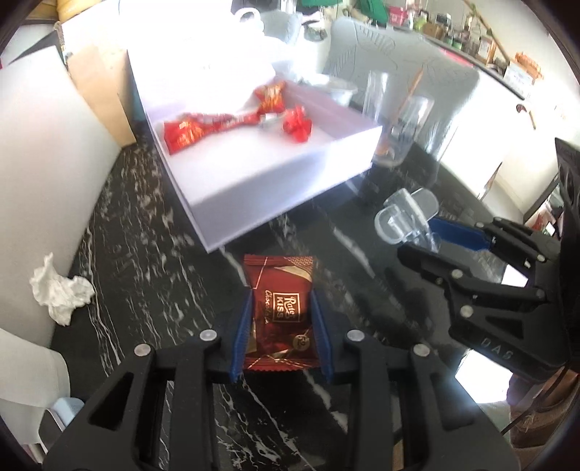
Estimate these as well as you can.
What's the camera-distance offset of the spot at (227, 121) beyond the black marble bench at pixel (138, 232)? 9.5 centimetres
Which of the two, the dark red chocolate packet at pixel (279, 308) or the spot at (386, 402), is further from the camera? The dark red chocolate packet at pixel (279, 308)
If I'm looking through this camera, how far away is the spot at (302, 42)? 52.1 centimetres
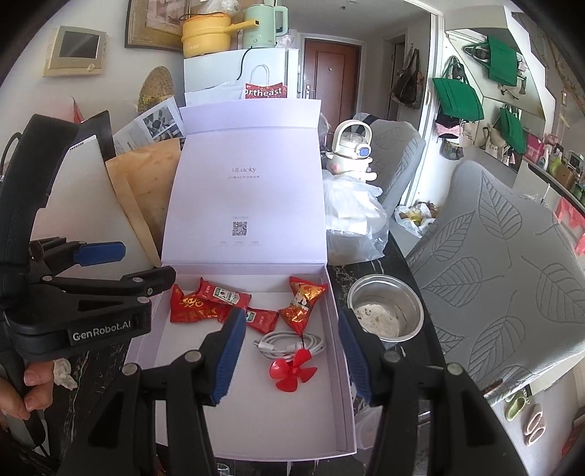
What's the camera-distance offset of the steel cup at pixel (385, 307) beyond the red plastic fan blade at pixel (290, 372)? 8.4 centimetres
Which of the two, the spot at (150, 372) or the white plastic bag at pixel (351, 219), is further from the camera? The white plastic bag at pixel (351, 219)
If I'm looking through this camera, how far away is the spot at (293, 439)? 17.1 centimetres
